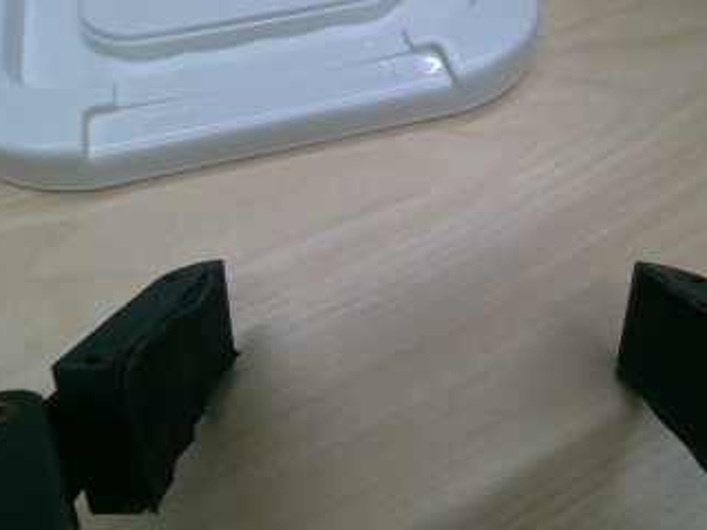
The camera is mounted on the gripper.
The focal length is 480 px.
The estimated depth of the spot at pixel (x=82, y=122) from the camera is 12.3 cm.
The segment joining the glossy white slab near (x=237, y=93) and the spot at pixel (x=93, y=162) has a length of 3.9 cm.
From the lens, the glossy white slab near (x=237, y=93) is about 12.7 cm away.
Looking through the camera, the spot at pixel (x=226, y=51) is about 14.0 cm away.
The camera sees the spot at pixel (x=93, y=162) at a depth of 12.1 cm.
The z-distance from the camera to the spot at pixel (x=354, y=495) is 9.0 cm.
From where the picture was taken, the spot at pixel (x=537, y=380) is about 9.8 cm away.
